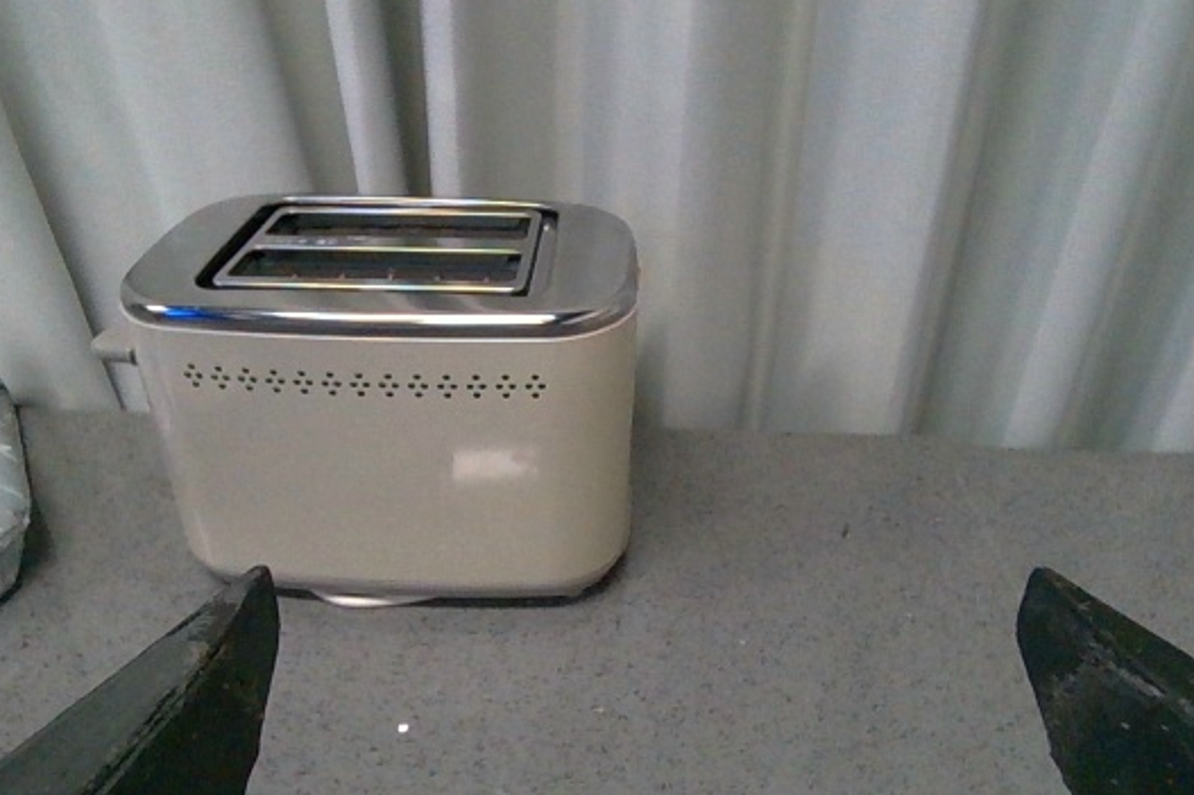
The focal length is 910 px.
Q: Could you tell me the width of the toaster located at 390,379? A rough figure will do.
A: Around 23 cm, I'd say.
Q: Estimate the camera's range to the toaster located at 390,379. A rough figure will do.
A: About 41 cm from the camera.
